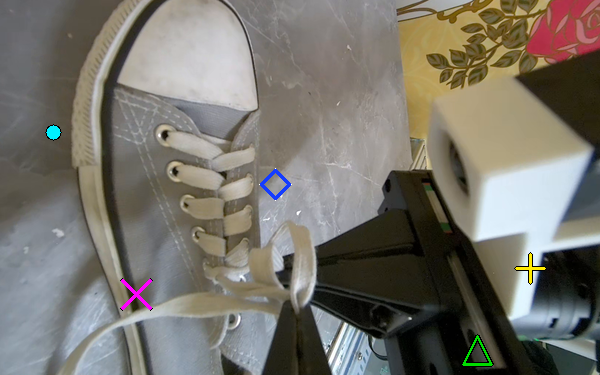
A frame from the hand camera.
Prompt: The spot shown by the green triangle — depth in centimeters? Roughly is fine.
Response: The depth is 10 cm.

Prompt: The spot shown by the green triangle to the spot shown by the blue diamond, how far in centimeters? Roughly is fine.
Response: Around 16 cm, point to point.

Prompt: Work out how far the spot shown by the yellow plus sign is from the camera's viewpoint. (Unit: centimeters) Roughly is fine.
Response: Close to 8 cm.

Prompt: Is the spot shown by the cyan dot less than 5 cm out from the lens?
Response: No

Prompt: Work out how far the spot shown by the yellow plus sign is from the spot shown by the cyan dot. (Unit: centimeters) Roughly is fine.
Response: 19 cm

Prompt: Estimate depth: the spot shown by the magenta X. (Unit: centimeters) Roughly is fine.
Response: That's 11 cm.

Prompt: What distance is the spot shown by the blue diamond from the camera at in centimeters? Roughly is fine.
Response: The spot shown by the blue diamond sits about 22 cm away.

